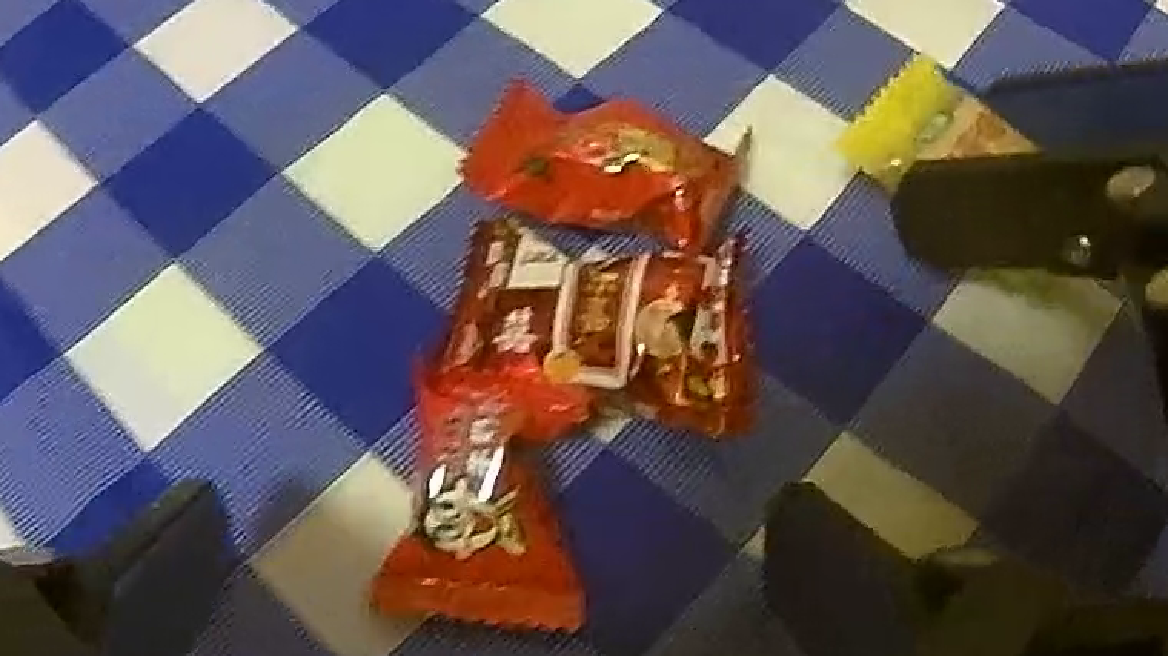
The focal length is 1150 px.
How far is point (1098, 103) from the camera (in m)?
0.173
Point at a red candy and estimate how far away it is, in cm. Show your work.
Pixel: (592, 169)
Edges: (476, 140), (734, 191)
Apparent size = sqrt((734 - 476)^2 + (191 - 140)^2) = 263 px
Real size: about 4.6 cm
Distance from the camera = focal length * real size / apparent size = 1150 * 4.6 / 263 = 20.1 cm
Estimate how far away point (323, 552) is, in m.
0.175
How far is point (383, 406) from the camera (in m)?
0.189
